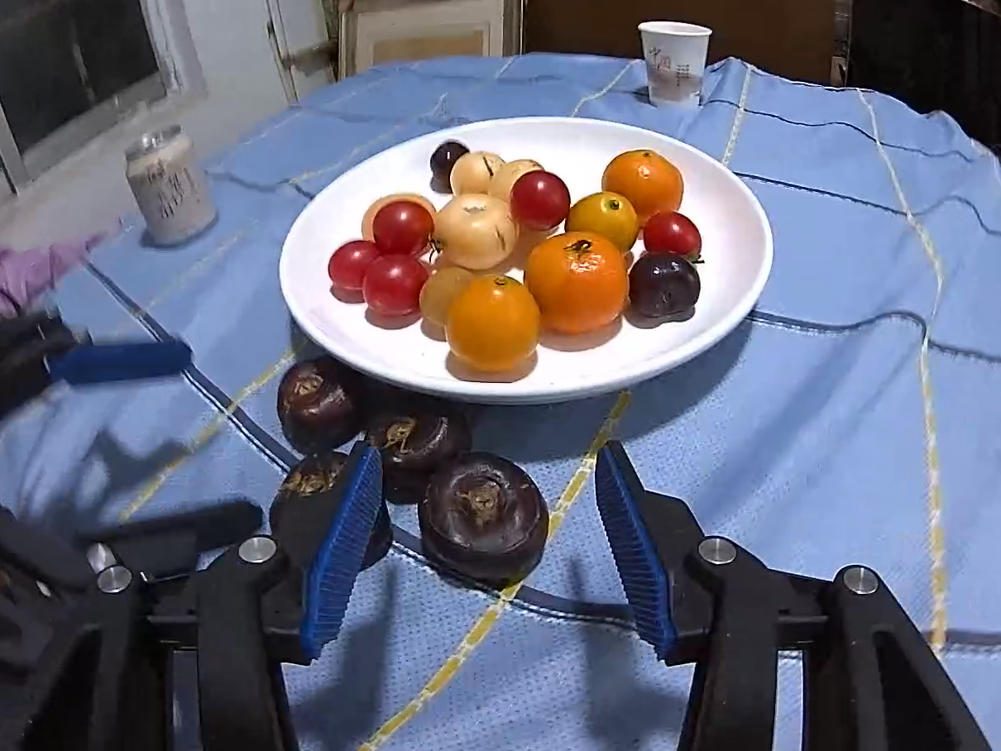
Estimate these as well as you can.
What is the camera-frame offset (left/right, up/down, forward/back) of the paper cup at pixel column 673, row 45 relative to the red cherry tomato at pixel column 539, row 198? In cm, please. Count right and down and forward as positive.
(15.1, -20.5, 17.0)
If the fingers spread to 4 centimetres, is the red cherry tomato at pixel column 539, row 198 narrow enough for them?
yes
